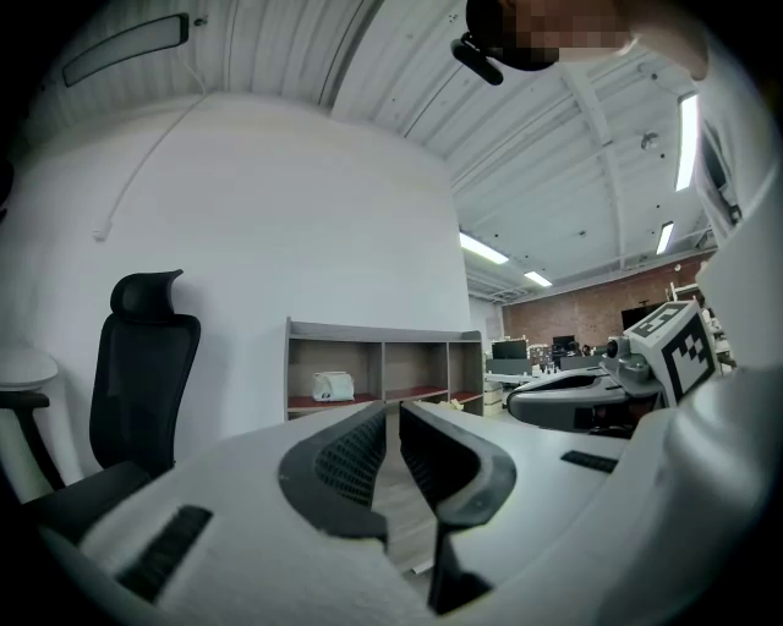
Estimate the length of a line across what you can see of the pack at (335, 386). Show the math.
True span ≈ 13.6 cm
Opposite edges: (312, 386), (354, 386)
Apparent span = 354 − 312 = 42 px
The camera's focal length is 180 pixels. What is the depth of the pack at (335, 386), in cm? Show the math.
Distance = focal length × true span / apparent span = 180 × 13.6 / 42 = 58.3 cm
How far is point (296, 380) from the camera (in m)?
0.582
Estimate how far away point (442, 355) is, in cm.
78.0
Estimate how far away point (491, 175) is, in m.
1.546
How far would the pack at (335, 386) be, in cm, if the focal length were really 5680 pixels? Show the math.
Distance = focal length × true span / apparent span = 5680 × 13.6 / 42 = 1839.2 cm
